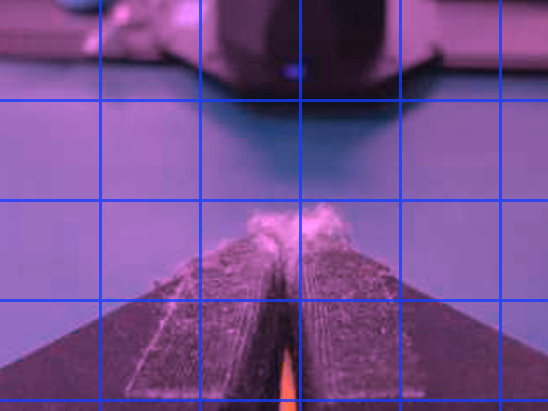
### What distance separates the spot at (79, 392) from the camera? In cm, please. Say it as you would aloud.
nine centimetres

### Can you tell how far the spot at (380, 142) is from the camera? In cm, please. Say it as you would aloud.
seventy-eight centimetres

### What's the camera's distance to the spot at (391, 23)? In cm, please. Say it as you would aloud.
eighty-eight centimetres

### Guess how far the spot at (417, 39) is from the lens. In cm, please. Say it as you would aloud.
eighty-six centimetres

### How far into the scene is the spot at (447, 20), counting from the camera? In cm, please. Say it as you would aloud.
ninety-three centimetres

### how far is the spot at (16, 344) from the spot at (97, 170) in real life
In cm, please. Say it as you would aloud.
eighteen centimetres

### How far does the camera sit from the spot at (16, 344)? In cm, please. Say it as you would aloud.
fifty-nine centimetres

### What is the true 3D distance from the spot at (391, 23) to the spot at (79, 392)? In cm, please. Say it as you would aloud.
eighty-two centimetres

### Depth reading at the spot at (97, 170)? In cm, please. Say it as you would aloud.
seventy-four centimetres

